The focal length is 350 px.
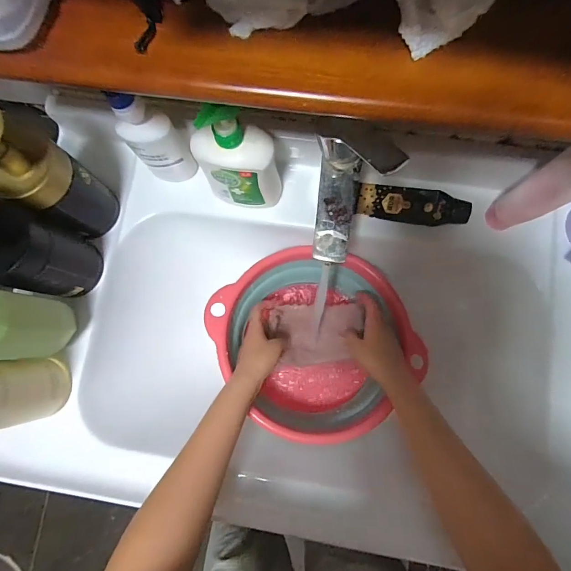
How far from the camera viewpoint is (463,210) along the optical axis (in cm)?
46.3

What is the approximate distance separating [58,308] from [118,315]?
8.5cm

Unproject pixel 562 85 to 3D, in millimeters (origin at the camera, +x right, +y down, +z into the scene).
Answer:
(162, -117, 207)

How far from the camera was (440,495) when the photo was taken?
35.8 centimetres

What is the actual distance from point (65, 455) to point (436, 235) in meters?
0.615

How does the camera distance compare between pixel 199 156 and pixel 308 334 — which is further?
pixel 308 334

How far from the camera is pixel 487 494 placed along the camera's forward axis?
1.110ft

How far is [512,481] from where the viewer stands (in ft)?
1.461

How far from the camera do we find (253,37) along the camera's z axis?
0.228 metres

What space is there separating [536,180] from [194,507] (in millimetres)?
490

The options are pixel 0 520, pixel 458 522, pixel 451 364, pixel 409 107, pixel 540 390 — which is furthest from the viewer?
pixel 0 520

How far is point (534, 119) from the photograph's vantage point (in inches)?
8.47

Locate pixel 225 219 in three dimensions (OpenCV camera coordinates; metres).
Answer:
(-0.102, -0.112, 0.599)

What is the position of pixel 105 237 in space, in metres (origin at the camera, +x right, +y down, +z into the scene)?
(-0.251, -0.067, 0.494)

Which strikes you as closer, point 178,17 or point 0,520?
point 178,17

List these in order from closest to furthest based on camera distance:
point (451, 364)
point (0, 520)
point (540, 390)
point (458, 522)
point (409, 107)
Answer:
point (409, 107) < point (458, 522) < point (540, 390) < point (451, 364) < point (0, 520)

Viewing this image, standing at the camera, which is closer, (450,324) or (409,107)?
(409,107)

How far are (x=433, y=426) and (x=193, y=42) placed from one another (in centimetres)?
41.1

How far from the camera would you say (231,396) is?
393 mm

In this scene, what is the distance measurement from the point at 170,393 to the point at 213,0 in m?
0.510

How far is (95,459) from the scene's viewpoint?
0.524 meters

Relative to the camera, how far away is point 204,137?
1.259 ft

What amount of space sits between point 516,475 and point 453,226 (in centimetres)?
33.1
